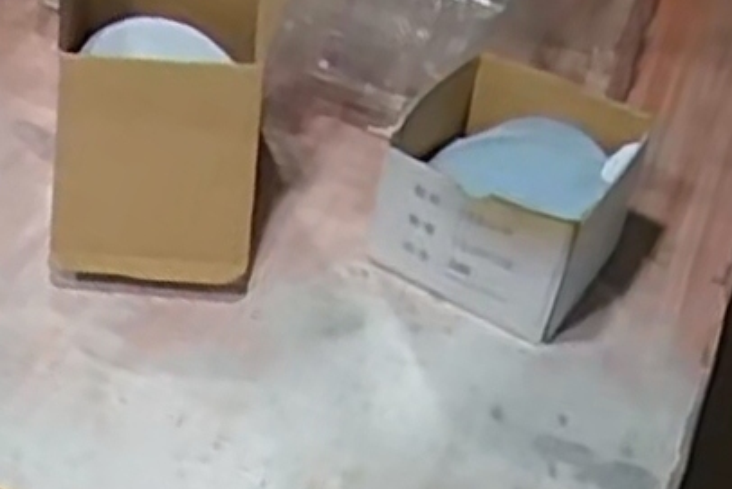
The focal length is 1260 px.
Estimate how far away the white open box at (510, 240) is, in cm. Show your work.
Edge pixels: (561, 76), (463, 311)
Physical span ≈ 16.6 cm
Span in the image = √((561 − 463)² + (311 − 76)²) = 255 px
Depth = focal length × physical span / span in the image = 1260 × 16.6 / 255 = 82.0 cm
